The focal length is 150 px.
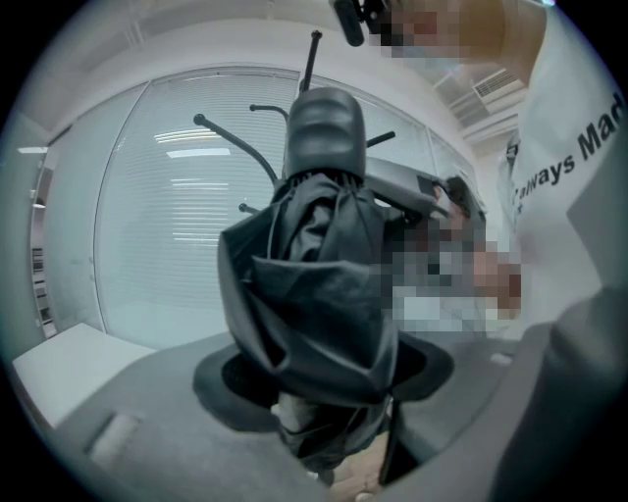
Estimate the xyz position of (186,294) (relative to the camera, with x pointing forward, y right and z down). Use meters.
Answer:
(0.615, -0.695, 0.234)

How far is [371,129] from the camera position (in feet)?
3.10

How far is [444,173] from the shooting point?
126.3 centimetres

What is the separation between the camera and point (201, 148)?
607 mm

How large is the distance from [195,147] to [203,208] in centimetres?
39.0

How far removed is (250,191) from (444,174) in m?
1.95

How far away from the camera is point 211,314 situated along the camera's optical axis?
0.65m

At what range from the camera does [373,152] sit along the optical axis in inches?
37.79

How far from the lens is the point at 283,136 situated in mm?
716

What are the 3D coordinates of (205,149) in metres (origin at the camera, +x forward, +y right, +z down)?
(0.614, -0.632, -0.568)

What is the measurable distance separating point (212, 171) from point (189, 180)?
0.14 m

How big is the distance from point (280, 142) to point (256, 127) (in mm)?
177

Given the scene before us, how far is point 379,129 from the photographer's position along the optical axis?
970mm

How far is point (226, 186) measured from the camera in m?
0.66

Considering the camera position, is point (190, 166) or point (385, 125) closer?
point (190, 166)

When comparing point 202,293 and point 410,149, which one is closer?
point 202,293
